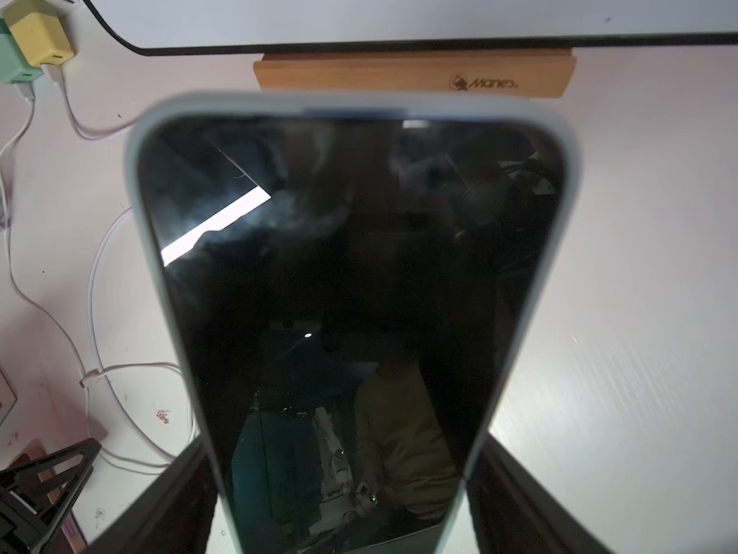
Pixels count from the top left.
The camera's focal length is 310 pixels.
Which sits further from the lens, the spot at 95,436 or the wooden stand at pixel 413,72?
spot at 95,436
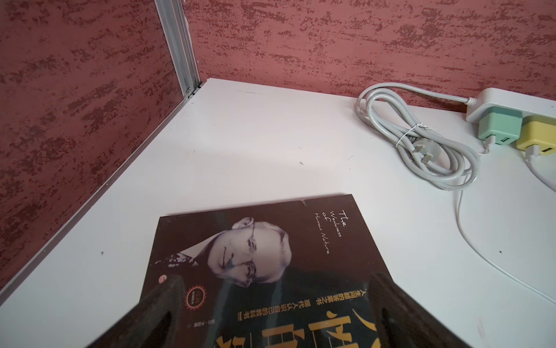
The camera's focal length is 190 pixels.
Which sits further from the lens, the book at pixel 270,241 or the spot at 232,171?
spot at 232,171
